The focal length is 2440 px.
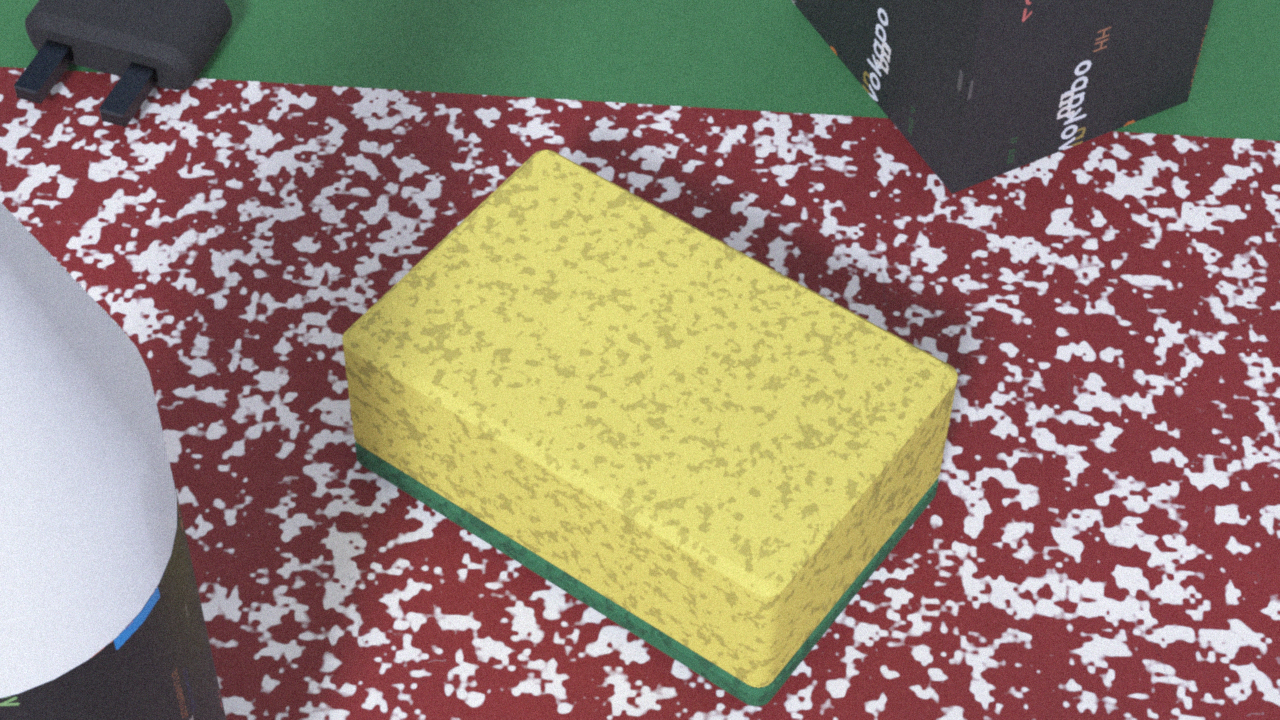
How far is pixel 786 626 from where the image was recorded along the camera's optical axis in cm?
45.8

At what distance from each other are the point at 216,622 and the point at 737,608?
0.107 metres

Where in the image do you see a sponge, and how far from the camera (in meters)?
(649, 420), 0.467 meters

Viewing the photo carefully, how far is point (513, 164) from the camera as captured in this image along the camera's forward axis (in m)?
0.566

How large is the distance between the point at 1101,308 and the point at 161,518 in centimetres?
26.0

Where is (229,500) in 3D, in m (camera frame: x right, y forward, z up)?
(-0.085, 0.503, -0.029)

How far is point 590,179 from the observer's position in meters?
0.507

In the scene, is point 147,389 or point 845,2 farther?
point 845,2

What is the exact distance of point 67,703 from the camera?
347mm

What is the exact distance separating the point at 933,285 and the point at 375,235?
0.126 meters

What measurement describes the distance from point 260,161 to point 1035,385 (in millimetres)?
185

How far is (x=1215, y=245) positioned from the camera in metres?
0.553

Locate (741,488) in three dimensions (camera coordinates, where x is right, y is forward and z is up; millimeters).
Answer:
(19, 457, -24)

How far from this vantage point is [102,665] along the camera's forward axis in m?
0.347

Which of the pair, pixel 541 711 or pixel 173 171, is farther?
pixel 173 171

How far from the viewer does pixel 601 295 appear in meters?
0.487

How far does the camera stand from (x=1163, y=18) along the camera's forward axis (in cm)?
55.2
